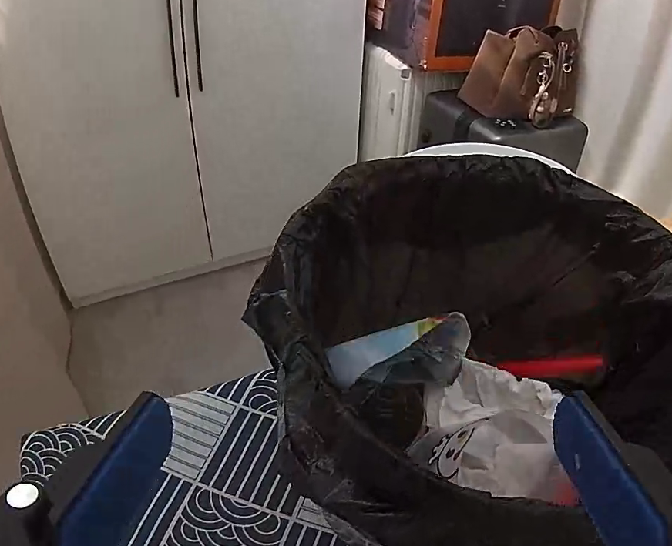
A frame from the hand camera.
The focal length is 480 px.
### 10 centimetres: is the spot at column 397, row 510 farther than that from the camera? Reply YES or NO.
YES

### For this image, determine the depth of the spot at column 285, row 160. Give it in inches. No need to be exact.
It's roughly 54 inches from the lens.

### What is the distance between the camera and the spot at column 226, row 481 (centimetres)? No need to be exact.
That's 31 centimetres.

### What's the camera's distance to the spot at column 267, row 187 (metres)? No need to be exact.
Its depth is about 1.41 metres.

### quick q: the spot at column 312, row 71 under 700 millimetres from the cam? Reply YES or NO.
NO

